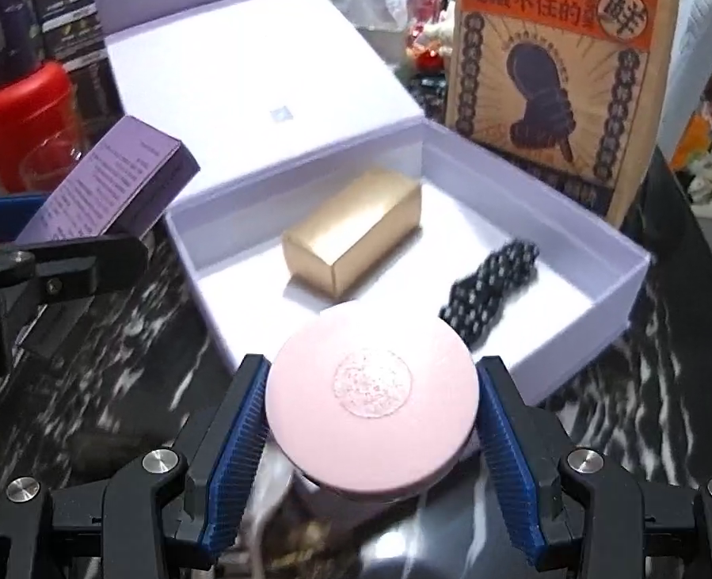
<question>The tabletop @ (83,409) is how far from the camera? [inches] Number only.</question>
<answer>10.7</answer>
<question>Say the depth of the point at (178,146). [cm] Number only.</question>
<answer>14.9</answer>
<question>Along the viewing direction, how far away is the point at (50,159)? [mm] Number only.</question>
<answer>319</answer>
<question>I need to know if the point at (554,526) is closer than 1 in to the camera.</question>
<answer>no</answer>
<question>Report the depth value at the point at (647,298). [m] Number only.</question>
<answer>0.297</answer>
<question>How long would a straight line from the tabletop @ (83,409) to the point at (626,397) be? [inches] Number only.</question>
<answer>12.9</answer>
